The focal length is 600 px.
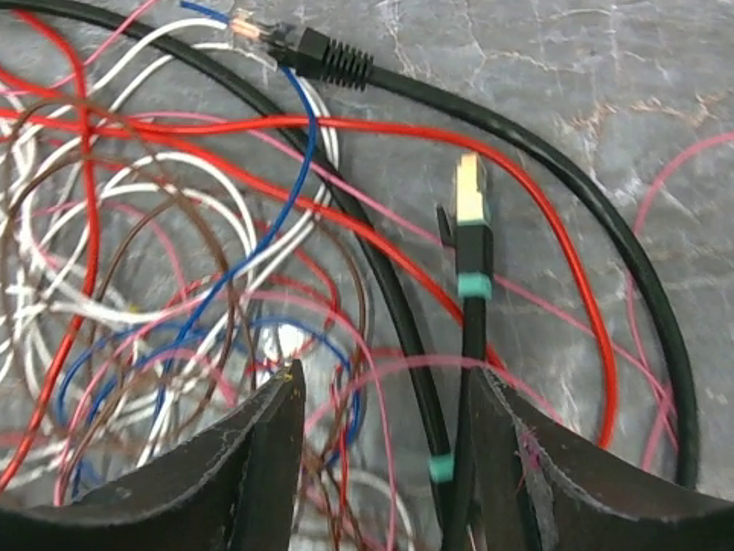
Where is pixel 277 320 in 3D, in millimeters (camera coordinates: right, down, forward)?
(-28, 14, 188)

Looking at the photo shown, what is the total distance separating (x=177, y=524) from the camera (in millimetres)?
62

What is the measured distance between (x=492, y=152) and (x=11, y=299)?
166mm

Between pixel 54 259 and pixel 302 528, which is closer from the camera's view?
pixel 302 528

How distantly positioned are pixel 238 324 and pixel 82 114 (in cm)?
8.9

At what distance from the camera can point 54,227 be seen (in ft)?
0.67

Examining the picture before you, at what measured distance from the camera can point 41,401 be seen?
0.19 m

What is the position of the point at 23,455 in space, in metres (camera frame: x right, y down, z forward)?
(-0.112, 0.059, 0.195)

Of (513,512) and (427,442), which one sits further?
(427,442)

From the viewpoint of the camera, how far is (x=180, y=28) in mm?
206

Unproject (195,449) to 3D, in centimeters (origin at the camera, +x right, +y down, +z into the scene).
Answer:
(-2.7, 2.8, 9.4)

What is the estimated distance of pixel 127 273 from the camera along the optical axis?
0.648 ft

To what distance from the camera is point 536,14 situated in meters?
0.19

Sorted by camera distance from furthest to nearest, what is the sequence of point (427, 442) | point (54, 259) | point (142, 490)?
1. point (54, 259)
2. point (427, 442)
3. point (142, 490)

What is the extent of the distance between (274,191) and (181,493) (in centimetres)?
12.4

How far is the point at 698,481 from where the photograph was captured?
16.7 centimetres

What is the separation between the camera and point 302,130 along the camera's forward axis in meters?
0.19

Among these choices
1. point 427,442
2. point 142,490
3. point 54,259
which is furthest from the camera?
point 54,259

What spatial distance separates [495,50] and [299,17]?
0.07 m

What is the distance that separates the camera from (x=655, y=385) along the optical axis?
0.17m

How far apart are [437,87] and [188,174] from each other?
8.5 centimetres

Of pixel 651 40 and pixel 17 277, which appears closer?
pixel 651 40

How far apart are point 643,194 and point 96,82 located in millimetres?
183
